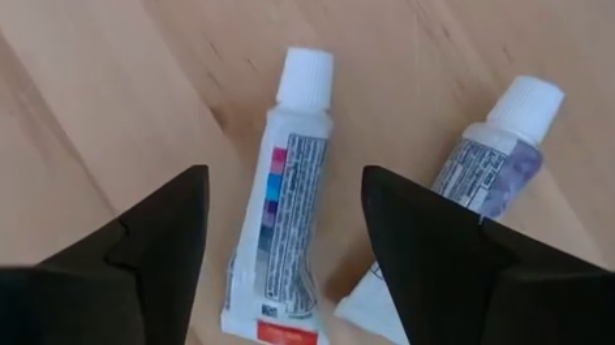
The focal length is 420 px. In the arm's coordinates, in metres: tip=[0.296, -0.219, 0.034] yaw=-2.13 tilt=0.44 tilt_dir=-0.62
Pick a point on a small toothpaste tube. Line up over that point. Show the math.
Small toothpaste tube: pixel (494, 163)
Where the gripper would land: (282, 183)
Gap right in the picture ≈ 0.064 m
Gap up in the picture ≈ 0.006 m
Picture right, in the arm's axes = (cos(yaw), sin(yaw)) = (cos(-2.13), sin(-2.13)) = (-0.531, -0.848)
Picture up, in the arm's axes = (-sin(yaw), cos(yaw)) = (0.848, -0.531)
Move = gap right × picture right + gap up × picture up = 0.064 × (-0.531, -0.848) + 0.006 × (0.848, -0.531) = (-0.029, -0.057) m
Goal = tip + move = (0.296, -0.219) + (-0.029, -0.057) = (0.267, -0.276) m
Length of the move = √((-0.029)² + (-0.057)²) = 0.064 m
Lined up to begin with (within 0.02 m)? 0.064 ≥ 0.02, so no
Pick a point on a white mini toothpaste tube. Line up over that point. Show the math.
White mini toothpaste tube: pixel (270, 311)
Where the gripper would land: (282, 183)
Gap right in the picture ≈ -0.003 m
Gap up in the picture ≈ -0.041 m
Picture right, in the arm's axes = (cos(yaw), sin(yaw)) = (cos(-2.13), sin(-2.13)) = (-0.531, -0.848)
Picture up, in the arm's axes = (-sin(yaw), cos(yaw)) = (0.848, -0.531)
Move = gap right × picture right + gap up × picture up = -0.003 × (-0.531, -0.848) + (-0.041) × (0.848, -0.531) = (-0.033, 0.024) m
Goal = tip + move = (0.296, -0.219) + (-0.033, 0.024) = (0.263, -0.195) m
Length of the move = √((-0.033)² + 0.024²) = 0.041 m
Lined up to begin with (within 0.02 m)? 0.041 ≥ 0.02, so no
